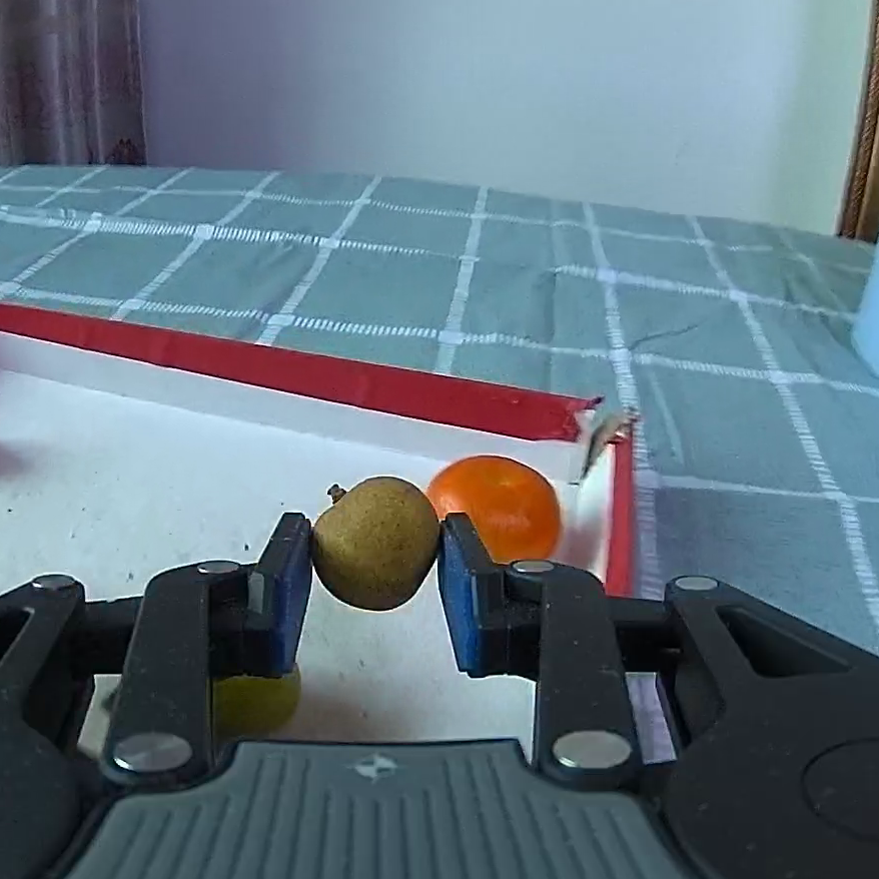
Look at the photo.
[request] Which would a lidar pulse from the camera bounce back from sooner: the green fruit at (378, 533) or the orange fruit at (512, 506)?
1: the green fruit 2: the orange fruit
[reply] 1
[request] Which sideways nudge to the green fruit at (378, 533) is the risky one with the orange fruit at (512, 506) nearby, left or right from the camera's view?
1: right 2: left
[reply] 1
[request] If someone behind the camera can't find the green fruit at (378, 533), should I say check to the left or right of the orange fruit at (512, 506)?
1: left 2: right
[reply] 1
